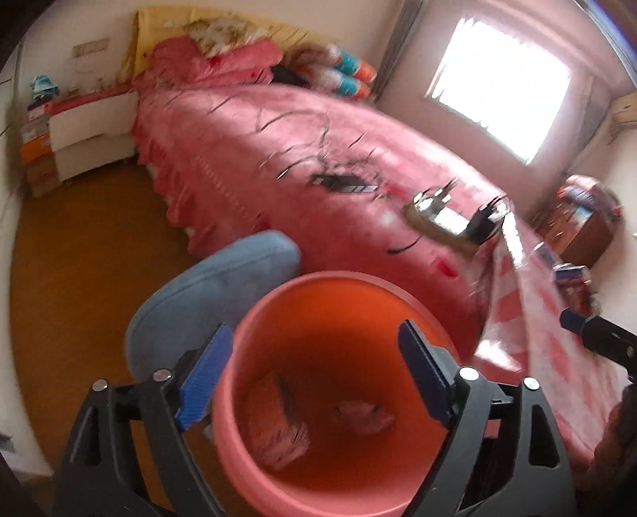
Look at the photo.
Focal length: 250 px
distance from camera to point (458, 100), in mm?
roughly 2012 mm
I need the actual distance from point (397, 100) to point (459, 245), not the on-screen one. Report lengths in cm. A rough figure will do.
roughly 282 cm
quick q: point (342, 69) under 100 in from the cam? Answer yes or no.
yes
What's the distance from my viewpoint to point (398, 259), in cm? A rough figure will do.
roughly 33 cm
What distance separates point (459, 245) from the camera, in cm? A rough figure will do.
roughly 41 cm
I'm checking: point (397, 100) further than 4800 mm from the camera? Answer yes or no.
no
